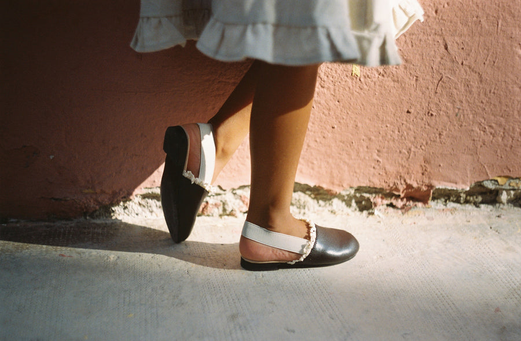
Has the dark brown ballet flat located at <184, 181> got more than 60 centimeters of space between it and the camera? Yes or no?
Yes.
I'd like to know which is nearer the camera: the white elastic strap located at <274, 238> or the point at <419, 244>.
That's the white elastic strap located at <274, 238>.
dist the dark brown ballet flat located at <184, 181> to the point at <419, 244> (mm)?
I get 423 millimeters.
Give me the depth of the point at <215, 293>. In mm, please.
Roughly 852 millimeters.
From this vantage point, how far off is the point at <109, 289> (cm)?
Somewhere near 84.6 centimeters.
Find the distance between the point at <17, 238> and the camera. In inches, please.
It's 38.1 inches away.
